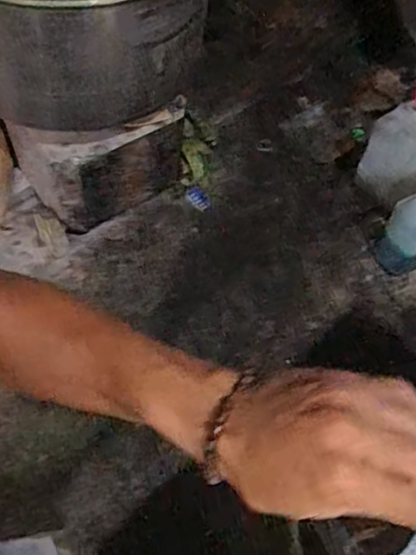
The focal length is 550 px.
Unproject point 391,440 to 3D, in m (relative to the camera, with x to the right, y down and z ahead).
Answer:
(0.090, 0.078, 0.291)

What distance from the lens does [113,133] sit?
1.386 meters

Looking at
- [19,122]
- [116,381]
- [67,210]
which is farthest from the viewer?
[67,210]

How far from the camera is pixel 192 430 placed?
33.6 centimetres

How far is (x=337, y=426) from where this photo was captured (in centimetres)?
28.9

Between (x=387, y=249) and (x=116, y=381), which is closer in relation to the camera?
(x=116, y=381)

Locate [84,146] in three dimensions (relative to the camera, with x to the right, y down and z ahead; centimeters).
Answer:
(-32.2, -34.5, 139.3)

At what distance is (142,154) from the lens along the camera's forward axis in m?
1.494

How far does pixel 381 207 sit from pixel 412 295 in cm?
28.3

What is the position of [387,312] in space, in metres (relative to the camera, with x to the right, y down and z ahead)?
(0.555, 0.095, 1.778)

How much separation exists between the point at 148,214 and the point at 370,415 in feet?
5.226

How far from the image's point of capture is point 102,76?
1213 mm

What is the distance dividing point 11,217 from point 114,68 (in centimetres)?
69.0

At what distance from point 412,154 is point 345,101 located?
731mm

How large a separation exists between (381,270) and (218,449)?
1.519m

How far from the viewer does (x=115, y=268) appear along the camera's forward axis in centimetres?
172.7

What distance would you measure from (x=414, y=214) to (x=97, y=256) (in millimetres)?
957

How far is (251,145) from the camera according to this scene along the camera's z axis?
2006mm

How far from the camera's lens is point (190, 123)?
1.943 meters

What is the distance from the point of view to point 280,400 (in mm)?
321

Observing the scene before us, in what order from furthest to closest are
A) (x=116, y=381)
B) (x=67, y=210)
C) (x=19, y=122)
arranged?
(x=67, y=210), (x=19, y=122), (x=116, y=381)

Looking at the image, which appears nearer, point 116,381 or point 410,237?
point 116,381
